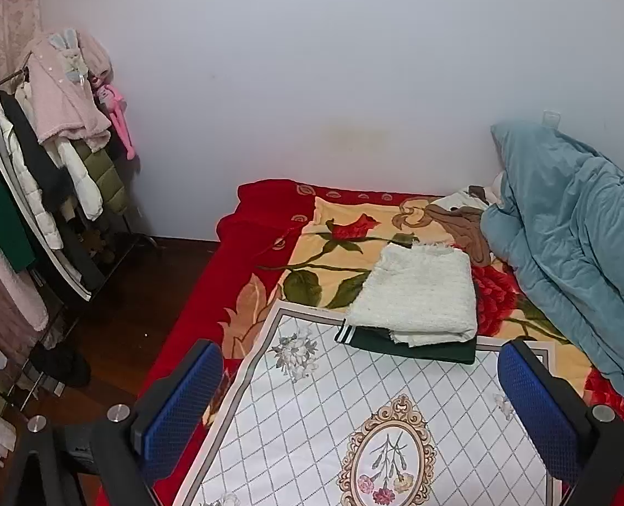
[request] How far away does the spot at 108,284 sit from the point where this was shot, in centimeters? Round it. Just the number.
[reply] 178
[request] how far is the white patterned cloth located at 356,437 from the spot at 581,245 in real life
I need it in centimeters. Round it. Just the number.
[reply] 80
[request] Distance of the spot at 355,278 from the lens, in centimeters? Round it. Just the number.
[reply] 105
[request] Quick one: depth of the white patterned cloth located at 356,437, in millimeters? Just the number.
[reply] 677
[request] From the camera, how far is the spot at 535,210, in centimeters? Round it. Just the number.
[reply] 87
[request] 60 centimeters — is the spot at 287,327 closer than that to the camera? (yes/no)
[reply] no
